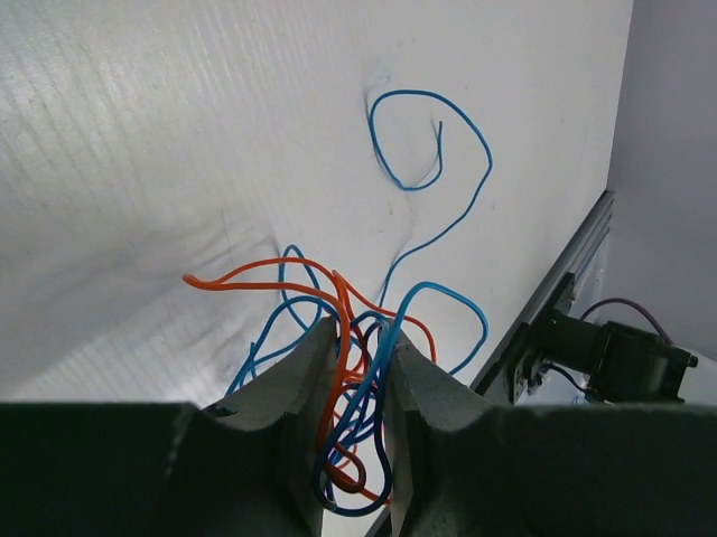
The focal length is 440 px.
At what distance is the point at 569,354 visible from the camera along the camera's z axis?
52.3 centimetres

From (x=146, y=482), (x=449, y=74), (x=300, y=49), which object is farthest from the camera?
(x=449, y=74)

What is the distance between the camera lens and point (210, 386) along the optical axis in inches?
7.16

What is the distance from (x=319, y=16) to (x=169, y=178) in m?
0.091

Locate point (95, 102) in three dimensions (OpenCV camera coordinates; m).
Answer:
(-0.075, -0.049, 0.123)

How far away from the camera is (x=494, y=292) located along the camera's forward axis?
41.2 cm

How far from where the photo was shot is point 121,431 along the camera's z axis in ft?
0.106

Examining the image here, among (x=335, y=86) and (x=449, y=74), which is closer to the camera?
(x=335, y=86)

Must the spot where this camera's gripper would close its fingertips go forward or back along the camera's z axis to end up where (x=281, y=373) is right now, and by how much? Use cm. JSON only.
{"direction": "back", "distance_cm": 5.5}

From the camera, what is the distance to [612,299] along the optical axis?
2.681ft

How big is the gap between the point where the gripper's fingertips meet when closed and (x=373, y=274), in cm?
10.4

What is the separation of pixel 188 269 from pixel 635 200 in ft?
2.455

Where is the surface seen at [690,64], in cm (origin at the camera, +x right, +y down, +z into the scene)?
(42.4, -27.2, 56.0)

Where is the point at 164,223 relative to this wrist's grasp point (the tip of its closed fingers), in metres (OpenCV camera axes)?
(-0.065, -0.035, -0.001)

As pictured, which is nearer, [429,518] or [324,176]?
[429,518]

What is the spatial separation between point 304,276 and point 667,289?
2.562 ft

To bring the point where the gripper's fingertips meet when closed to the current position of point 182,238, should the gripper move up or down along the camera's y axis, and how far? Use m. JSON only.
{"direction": "up", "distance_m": 0.030}

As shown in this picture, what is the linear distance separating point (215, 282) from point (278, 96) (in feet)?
0.249

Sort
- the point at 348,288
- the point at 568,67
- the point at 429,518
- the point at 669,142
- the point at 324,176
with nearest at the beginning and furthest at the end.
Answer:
the point at 429,518, the point at 324,176, the point at 348,288, the point at 568,67, the point at 669,142

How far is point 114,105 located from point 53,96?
0.015 metres

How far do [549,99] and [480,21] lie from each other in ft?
0.507

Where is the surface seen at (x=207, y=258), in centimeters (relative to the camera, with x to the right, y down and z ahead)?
(-5.8, -0.6, 16.5)

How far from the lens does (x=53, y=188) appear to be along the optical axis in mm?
121

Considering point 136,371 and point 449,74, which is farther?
point 449,74

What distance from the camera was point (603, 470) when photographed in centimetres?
3.0

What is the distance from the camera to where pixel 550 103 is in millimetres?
395

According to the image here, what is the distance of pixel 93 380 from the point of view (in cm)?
14.4
